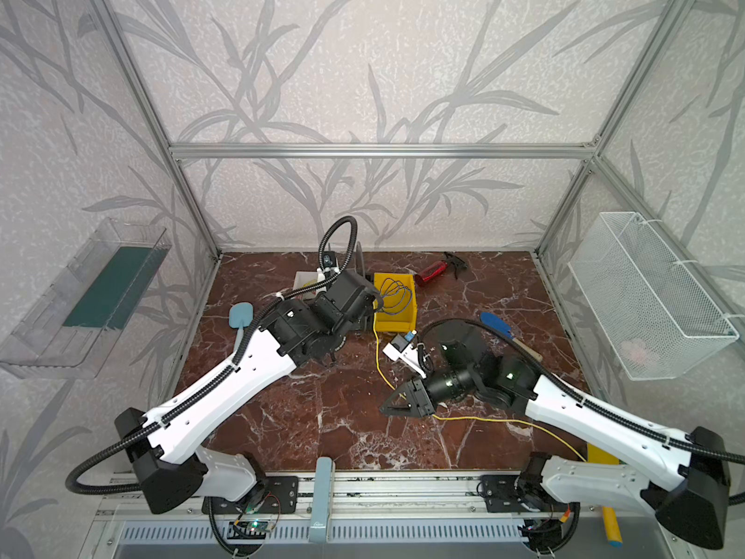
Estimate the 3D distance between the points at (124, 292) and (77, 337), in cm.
11.5
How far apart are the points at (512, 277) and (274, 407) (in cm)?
85.8
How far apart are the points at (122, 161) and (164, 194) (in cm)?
16.9
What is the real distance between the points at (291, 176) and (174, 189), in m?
0.350
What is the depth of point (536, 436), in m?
0.840
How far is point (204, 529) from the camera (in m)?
0.716
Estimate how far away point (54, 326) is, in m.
0.635
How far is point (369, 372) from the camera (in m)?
0.946
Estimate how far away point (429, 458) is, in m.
0.807
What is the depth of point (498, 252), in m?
1.239
